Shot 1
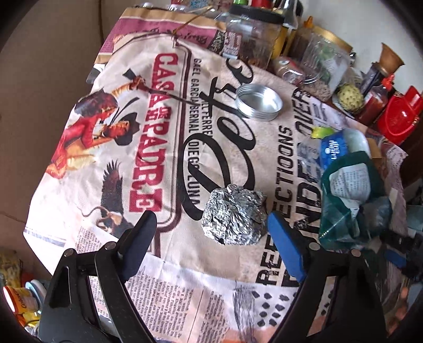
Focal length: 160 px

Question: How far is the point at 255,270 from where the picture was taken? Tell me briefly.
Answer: Depth: 0.132 m.

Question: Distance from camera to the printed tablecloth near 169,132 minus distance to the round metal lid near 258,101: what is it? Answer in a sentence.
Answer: I'd say -0.031 m.

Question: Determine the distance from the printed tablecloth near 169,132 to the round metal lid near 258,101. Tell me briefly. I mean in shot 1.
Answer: About 0.143 m, straight-line.

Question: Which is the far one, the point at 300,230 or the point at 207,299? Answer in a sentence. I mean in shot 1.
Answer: The point at 300,230 is the farther one.

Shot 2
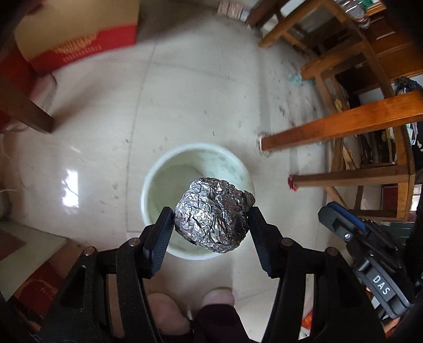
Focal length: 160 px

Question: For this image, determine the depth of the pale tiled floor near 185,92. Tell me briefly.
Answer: Somewhere near 0.401 m.

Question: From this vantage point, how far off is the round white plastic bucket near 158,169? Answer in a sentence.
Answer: The depth is 0.203 m.

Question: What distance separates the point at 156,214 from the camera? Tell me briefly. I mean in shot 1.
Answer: Estimated at 0.152 m.

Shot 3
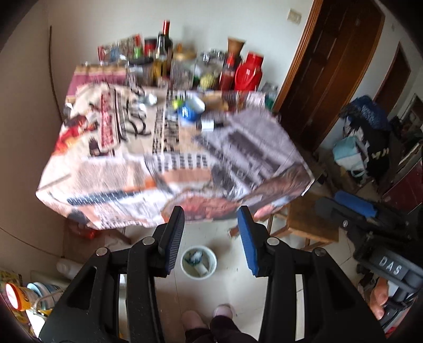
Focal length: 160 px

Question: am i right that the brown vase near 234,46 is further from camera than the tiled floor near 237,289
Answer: no

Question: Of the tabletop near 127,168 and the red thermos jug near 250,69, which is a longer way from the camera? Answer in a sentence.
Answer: It's the red thermos jug.

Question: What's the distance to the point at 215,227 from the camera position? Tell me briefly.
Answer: Around 1.005 m.

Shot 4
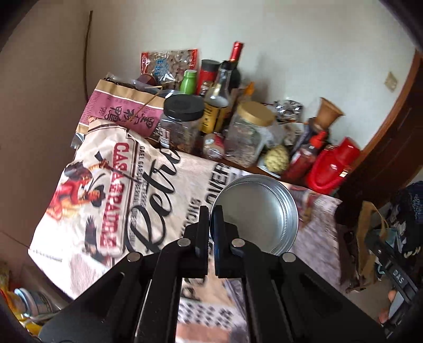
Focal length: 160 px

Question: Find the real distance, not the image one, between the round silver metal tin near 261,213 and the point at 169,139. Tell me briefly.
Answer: ~0.277 m

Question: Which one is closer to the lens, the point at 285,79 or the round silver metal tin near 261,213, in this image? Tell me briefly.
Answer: the round silver metal tin near 261,213

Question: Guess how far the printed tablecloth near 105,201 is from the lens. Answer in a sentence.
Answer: I'd say 0.294 m.

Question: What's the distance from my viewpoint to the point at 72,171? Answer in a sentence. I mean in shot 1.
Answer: The camera is 0.162 m from the point at 72,171.

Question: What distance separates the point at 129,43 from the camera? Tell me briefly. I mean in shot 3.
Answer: About 0.546 m from the camera.

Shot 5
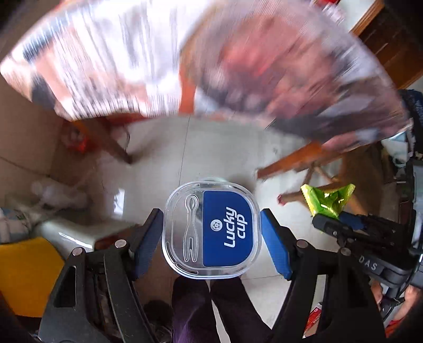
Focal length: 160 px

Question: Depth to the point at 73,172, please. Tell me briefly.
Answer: Somewhere near 0.619 m.

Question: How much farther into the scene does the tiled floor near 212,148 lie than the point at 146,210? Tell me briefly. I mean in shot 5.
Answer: Close to 0.126 m.

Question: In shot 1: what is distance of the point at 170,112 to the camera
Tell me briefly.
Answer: Roughly 0.210 m.

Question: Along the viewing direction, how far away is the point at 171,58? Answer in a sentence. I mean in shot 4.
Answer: The point at 171,58 sits about 0.482 m away.

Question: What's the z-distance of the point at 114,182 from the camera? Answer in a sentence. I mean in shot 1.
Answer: I'd say 0.162 m.

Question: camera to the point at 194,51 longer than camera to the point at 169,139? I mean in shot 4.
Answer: yes

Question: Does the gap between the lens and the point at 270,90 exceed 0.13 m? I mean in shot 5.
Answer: yes

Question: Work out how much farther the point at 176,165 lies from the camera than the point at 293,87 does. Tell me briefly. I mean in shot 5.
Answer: 0.587 m behind.

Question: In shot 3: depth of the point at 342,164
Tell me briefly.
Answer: 1.113 m or so.

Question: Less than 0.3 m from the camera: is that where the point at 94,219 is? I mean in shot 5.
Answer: no

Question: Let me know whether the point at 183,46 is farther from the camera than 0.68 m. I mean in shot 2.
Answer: no

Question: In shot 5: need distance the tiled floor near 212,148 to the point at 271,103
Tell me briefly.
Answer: About 0.607 m.

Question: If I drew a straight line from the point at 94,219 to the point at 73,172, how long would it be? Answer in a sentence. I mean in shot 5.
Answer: It comes to 0.277 m.

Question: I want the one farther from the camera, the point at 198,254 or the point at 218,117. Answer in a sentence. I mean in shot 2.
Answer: My answer is the point at 218,117.

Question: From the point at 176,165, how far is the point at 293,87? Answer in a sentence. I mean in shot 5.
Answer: The distance is about 0.647 m.

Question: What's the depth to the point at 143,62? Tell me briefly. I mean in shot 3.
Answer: Close to 0.416 m.

